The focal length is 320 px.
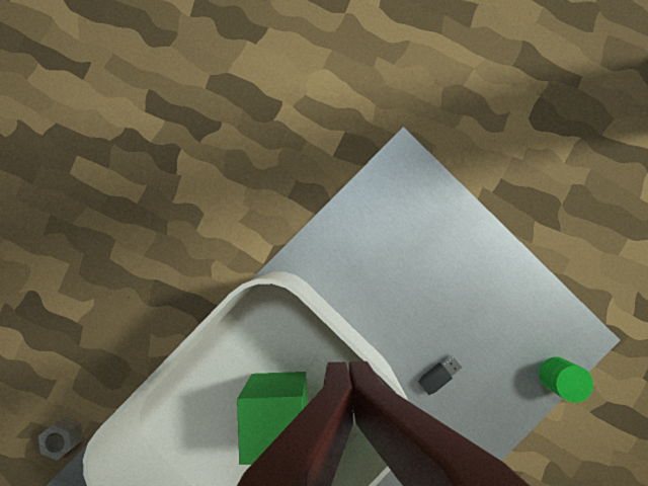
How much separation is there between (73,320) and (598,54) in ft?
1.706

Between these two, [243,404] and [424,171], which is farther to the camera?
[424,171]

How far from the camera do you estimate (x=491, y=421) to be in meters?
0.276

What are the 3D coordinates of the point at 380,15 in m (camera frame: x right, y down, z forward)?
(0.050, -0.202, 0.283)

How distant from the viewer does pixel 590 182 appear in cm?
28.0

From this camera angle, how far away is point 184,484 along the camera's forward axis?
269mm

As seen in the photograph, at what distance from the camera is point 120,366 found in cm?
28.0

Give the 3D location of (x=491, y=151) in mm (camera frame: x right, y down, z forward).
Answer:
(148, -81, 281)

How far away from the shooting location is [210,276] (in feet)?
0.921

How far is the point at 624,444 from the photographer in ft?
0.909

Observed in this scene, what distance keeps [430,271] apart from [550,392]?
0.481 ft

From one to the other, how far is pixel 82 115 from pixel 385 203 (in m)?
0.279

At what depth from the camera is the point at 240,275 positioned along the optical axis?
280 mm

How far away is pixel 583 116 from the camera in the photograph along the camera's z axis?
28.1 centimetres

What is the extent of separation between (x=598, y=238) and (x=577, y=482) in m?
0.213

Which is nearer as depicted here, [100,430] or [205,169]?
[100,430]

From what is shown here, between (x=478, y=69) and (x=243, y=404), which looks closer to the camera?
(x=243, y=404)
